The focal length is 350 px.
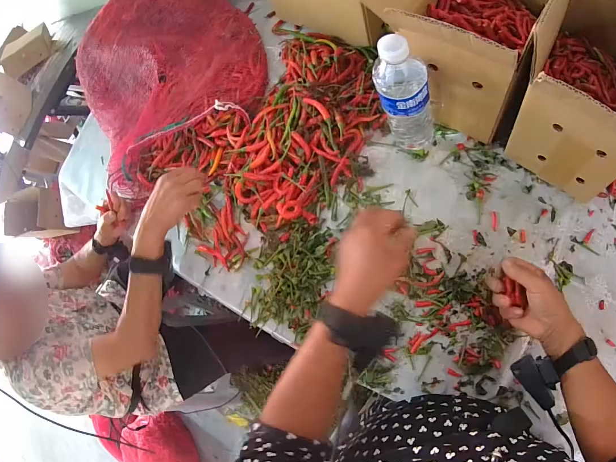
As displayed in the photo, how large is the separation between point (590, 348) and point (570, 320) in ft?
0.137

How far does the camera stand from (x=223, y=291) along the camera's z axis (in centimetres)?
55.8

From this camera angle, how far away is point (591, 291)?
0.375 meters

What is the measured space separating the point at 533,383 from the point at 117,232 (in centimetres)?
74.8

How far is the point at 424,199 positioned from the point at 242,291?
1.026ft

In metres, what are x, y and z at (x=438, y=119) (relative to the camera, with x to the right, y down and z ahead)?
(0.191, -0.175, 0.489)

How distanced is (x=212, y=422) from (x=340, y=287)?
43.58 inches

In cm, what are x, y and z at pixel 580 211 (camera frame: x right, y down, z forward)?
(40.2, -4.4, 40.7)

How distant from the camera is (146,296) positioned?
0.502 metres

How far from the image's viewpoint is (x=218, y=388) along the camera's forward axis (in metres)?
1.187

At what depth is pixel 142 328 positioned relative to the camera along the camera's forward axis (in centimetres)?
51.9

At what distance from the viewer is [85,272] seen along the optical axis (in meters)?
0.747

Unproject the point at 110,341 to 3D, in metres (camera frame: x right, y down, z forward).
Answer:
(-0.347, 0.173, 0.510)

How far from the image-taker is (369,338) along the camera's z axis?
384mm

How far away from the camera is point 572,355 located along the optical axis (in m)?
0.285

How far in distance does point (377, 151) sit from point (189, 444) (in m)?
1.287

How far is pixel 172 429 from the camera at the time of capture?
1.165 m

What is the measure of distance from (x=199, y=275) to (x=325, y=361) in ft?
1.029
